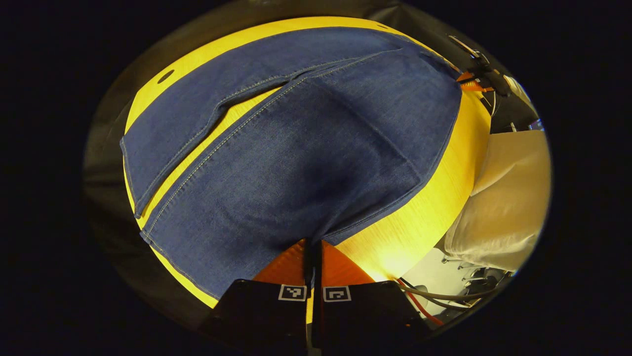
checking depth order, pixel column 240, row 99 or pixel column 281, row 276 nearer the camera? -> The closer one is pixel column 281, row 276.
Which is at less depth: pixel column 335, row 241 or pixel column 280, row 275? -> pixel column 280, row 275
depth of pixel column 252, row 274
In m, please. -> The camera is 0.123 m from pixel column 252, row 274.
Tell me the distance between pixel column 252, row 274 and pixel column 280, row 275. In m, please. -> Approximately 0.070 m.
